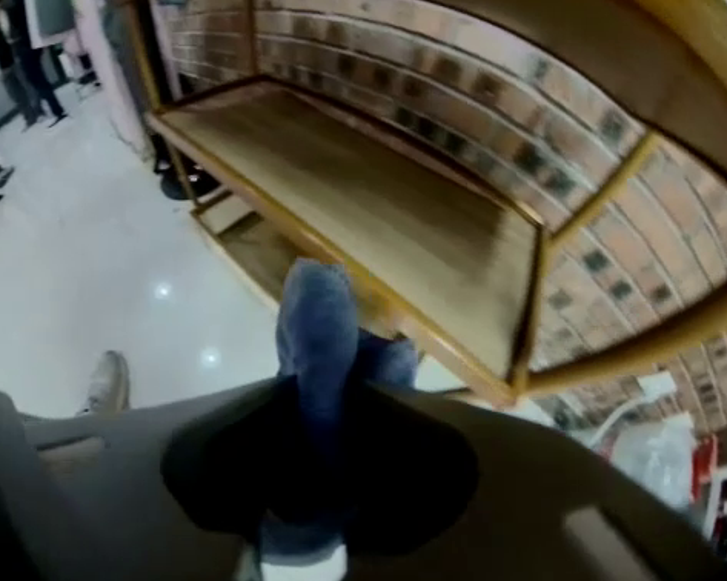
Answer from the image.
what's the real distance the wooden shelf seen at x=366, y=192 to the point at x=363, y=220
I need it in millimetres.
51
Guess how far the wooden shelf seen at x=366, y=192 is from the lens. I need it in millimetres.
279
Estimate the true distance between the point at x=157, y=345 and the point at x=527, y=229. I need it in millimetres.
850
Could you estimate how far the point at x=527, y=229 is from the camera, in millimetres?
335
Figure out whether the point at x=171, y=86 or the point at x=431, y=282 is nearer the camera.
point at x=431, y=282
